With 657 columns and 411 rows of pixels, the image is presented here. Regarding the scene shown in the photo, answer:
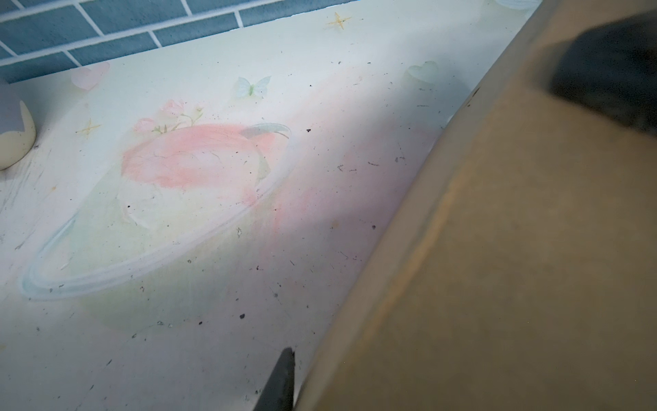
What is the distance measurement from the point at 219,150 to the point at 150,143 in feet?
0.277

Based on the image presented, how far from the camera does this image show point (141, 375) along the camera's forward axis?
0.571 feet

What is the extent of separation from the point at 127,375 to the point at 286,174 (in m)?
0.197

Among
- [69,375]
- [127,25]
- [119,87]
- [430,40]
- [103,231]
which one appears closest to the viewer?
[69,375]

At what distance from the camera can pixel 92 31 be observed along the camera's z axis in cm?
32.1

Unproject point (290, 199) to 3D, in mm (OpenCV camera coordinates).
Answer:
(-28, -21, 216)

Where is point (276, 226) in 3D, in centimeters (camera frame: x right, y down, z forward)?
(-3.9, 0.2, 20.8)

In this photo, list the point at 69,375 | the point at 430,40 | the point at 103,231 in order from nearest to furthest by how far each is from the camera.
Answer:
1. the point at 69,375
2. the point at 103,231
3. the point at 430,40

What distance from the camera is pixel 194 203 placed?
0.738 feet

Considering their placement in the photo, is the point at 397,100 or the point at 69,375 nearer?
the point at 69,375

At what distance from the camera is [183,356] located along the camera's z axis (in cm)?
17.6

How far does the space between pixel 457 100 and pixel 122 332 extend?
37.0cm

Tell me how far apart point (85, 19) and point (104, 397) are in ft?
1.403

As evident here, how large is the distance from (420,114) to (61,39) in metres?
0.488

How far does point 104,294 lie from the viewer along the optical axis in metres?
0.200

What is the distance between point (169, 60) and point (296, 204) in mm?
278

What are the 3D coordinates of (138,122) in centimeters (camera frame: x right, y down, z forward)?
(-21.5, -11.4, 27.3)

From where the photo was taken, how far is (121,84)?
301mm

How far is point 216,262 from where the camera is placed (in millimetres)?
201

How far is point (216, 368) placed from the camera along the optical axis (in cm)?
17.1

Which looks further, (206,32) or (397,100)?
(206,32)

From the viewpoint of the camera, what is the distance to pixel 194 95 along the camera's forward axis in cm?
28.1

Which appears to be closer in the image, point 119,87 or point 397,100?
point 397,100
